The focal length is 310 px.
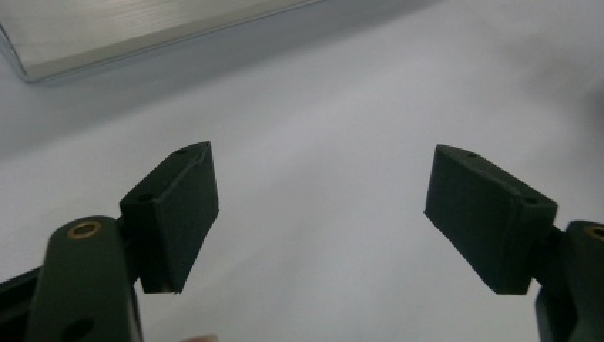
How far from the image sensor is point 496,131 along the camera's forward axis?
0.260 meters

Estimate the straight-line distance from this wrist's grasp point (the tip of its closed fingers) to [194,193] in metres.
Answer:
0.042

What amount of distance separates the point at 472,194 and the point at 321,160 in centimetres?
12.4

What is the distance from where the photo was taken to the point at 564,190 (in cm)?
24.4

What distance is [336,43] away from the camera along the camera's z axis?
0.887ft

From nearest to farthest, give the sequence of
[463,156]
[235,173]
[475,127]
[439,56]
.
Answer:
1. [463,156]
2. [235,173]
3. [475,127]
4. [439,56]

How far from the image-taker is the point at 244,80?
225mm

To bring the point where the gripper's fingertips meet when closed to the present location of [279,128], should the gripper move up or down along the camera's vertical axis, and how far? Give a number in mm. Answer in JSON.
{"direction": "up", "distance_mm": 24}

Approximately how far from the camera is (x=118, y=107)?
0.191 m

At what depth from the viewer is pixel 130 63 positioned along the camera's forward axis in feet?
0.686

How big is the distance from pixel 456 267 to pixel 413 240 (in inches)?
1.19

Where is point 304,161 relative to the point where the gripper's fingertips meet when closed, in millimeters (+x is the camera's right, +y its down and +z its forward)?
(-3, -2, 94)

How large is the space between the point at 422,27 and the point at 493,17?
0.114m

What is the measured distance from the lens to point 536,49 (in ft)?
1.126

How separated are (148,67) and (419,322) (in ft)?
0.761

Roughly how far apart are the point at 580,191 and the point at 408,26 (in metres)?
0.209

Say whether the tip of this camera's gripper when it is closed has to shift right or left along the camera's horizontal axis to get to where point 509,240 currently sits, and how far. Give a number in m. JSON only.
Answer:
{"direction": "right", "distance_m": 0.047}

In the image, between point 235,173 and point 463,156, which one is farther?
point 235,173

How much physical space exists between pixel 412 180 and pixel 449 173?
123mm

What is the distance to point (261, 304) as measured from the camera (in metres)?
0.154

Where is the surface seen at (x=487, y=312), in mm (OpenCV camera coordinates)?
(108, 82, 178)

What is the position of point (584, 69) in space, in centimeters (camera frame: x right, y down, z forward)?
(31.7, -11.5, 34.4)

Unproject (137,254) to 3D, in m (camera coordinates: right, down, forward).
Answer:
(-0.040, 0.020, 0.075)

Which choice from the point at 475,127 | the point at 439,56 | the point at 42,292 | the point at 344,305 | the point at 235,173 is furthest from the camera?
the point at 439,56

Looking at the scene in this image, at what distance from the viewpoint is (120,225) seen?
75 millimetres

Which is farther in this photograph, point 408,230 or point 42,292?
point 408,230

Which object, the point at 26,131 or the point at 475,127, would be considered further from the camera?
the point at 475,127
